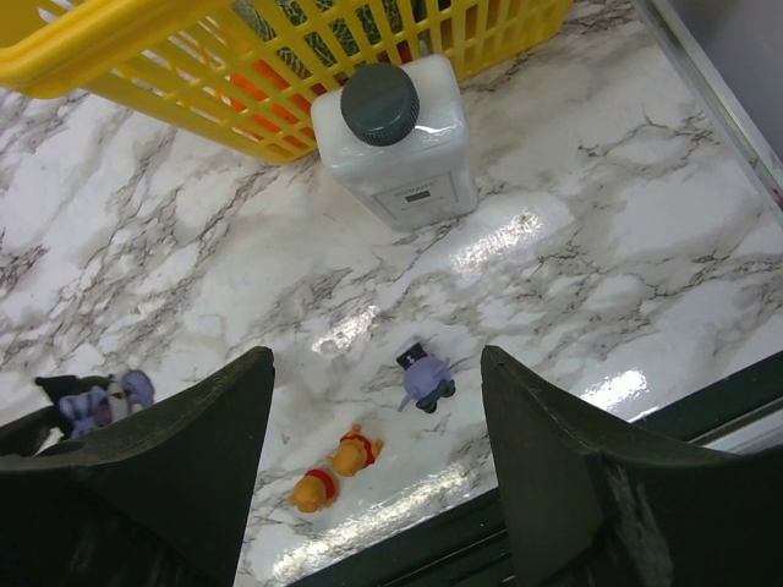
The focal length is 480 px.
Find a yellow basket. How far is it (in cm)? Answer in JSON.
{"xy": [146, 55], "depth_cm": 21.3}
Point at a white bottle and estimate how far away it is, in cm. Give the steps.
Position in the image: (394, 141)
Edges: (324, 162), (468, 129)
Size in the image = sqrt((468 - 324)**2 + (162 - 129)**2) = 148 px
Physical size ~ 7.3 cm
Depth = focal length * physical size / size in the image = 480 * 7.3 / 148 = 23.7 cm
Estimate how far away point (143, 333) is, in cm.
43.8
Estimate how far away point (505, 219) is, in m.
0.380
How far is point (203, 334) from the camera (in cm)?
42.6
